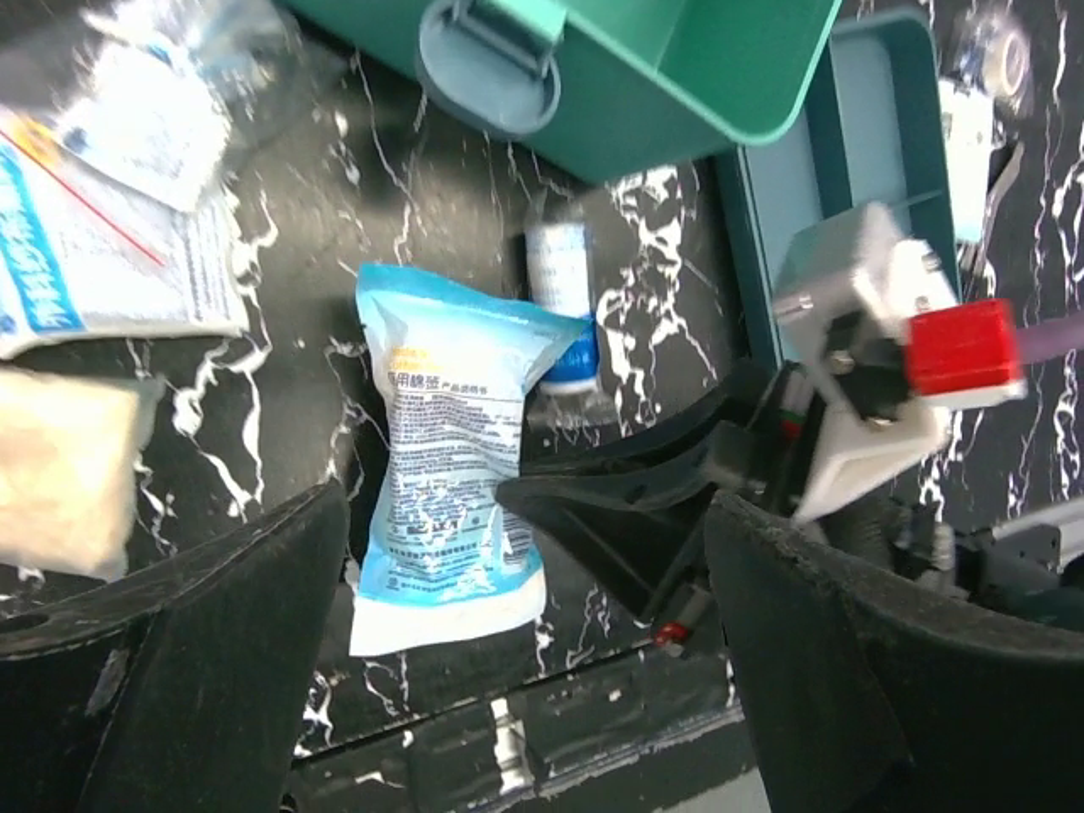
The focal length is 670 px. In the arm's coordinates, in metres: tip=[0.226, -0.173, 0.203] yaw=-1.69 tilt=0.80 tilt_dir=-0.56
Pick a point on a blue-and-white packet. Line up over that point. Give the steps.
Blue-and-white packet: at (449, 459)
Where the gripper would land: (400, 413)
Error right in the picture: about 0.019 m
Error up in the picture: about -0.020 m
Picture right, in the arm's axes = (cos(yaw), sin(yaw)) = (cos(-1.69), sin(-1.69)) = (-0.119, -0.993)
Picture up, in the arm's axes = (-sin(yaw), cos(yaw)) = (0.993, -0.119)
Move = error right * picture right + error up * picture up = 0.019 * (-0.119, -0.993) + (-0.020) * (0.993, -0.119) = (-0.022, -0.016) m
New position = tip + move = (0.226, -0.173) + (-0.022, -0.016) = (0.204, -0.189) m
Distance to move = sqrt((-0.022)^2 + (-0.016)^2) = 0.027 m
Lined up to begin with (within 0.02 m)? 0.027 >= 0.02, so no
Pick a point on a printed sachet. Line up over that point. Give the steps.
Printed sachet: at (102, 254)
Where the gripper would land: (400, 413)
Error right in the picture: about -0.103 m
Error up in the picture: about 0.060 m
Picture right, in the arm's axes = (cos(yaw), sin(yaw)) = (cos(-1.69), sin(-1.69)) = (-0.119, -0.993)
Picture up, in the arm's axes = (-sin(yaw), cos(yaw)) = (0.993, -0.119)
Move = error right * picture right + error up * picture up = -0.103 * (-0.119, -0.993) + 0.060 * (0.993, -0.119) = (0.072, 0.095) m
New position = tip + move = (0.226, -0.173) + (0.072, 0.095) = (0.298, -0.078) m
Distance to move = sqrt(0.072^2 + 0.095^2) = 0.119 m
Lined up to begin with (within 0.02 m)? 0.119 >= 0.02, so no
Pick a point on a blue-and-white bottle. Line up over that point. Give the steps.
Blue-and-white bottle: at (559, 288)
Where the gripper would land: (400, 413)
Error right in the picture: about 0.089 m
Error up in the picture: about 0.049 m
Picture right, in the arm's axes = (cos(yaw), sin(yaw)) = (cos(-1.69), sin(-1.69)) = (-0.119, -0.993)
Picture up, in the arm's axes = (-sin(yaw), cos(yaw)) = (0.993, -0.119)
Move = error right * picture right + error up * picture up = 0.089 * (-0.119, -0.993) + 0.049 * (0.993, -0.119) = (0.038, -0.094) m
New position = tip + move = (0.226, -0.173) + (0.038, -0.094) = (0.264, -0.267) m
Distance to move = sqrt(0.038^2 + (-0.094)^2) = 0.101 m
Lined up to begin with (within 0.02 m)? 0.101 >= 0.02, so no
